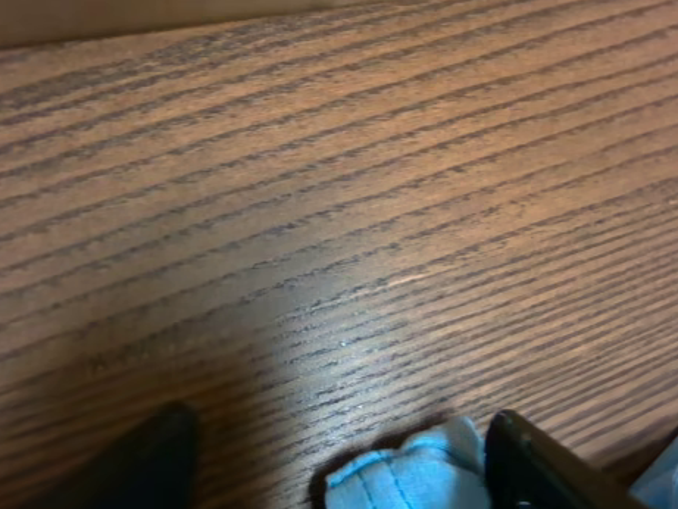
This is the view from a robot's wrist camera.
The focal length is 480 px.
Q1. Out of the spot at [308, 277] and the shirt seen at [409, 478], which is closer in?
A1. The shirt seen at [409, 478].

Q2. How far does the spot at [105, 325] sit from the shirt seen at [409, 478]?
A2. 7.5 cm.

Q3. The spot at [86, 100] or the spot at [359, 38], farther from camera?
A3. The spot at [359, 38].

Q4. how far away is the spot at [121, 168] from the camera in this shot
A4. 11.9 cm.

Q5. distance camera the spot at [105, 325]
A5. 10.8 cm.

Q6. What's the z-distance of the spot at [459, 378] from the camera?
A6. 11.9 cm.

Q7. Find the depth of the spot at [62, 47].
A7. 12.4 cm.

